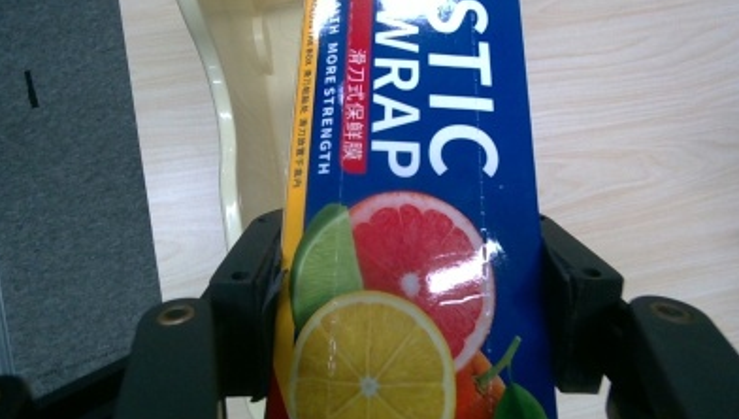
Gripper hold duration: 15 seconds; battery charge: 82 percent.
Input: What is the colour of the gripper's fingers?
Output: Black
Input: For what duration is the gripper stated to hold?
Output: The gripper is stated to hold for 15 seconds.
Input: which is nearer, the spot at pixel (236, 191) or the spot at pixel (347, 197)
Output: the spot at pixel (347, 197)
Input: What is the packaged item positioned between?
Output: The packaged item is positioned between the two fingers of the gripper.
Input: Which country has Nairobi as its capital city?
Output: Nairobi is the capital city of Kenya.
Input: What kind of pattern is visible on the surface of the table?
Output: Light wood grain
